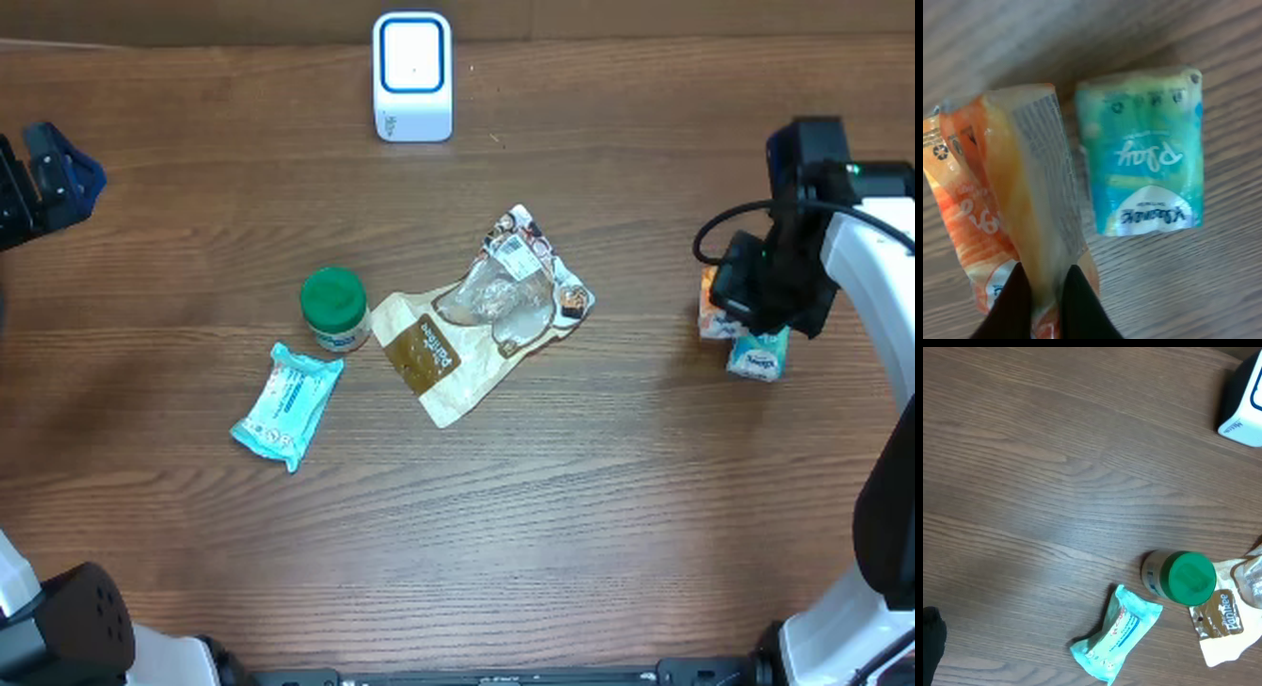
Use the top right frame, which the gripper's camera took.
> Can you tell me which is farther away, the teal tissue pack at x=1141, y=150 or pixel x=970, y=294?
Looks like pixel x=970, y=294.
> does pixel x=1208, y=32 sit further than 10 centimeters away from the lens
yes
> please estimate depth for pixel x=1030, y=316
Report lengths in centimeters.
About 7.4 centimeters.
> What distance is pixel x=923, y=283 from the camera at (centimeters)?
It's roughly 19.2 centimeters from the lens.
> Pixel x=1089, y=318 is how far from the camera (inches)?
Around 2.4 inches.
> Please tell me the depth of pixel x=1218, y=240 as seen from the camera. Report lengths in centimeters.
Approximately 19.0 centimeters.
